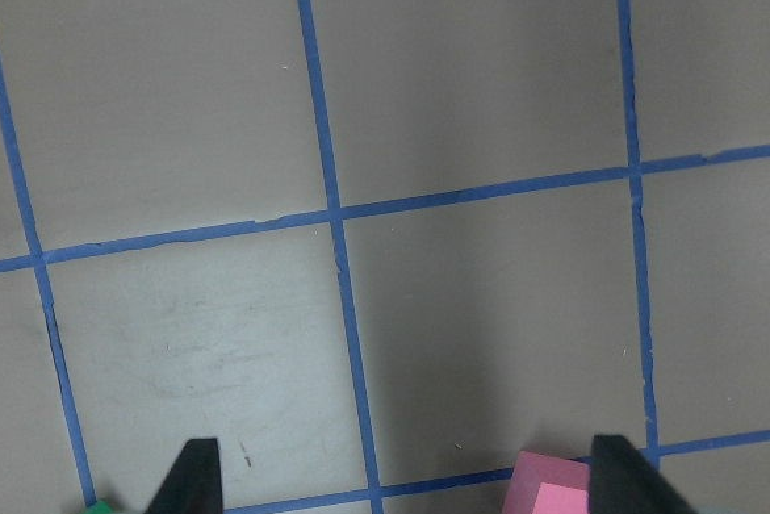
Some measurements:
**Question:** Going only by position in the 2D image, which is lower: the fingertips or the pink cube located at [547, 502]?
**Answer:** the pink cube located at [547, 502]

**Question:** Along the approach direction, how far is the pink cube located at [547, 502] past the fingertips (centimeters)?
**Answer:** 27.8 centimeters

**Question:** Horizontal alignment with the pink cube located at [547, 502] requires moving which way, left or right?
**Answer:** right

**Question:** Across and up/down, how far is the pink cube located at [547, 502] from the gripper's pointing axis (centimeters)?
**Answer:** right: 12.3 centimeters, down: 17.4 centimeters

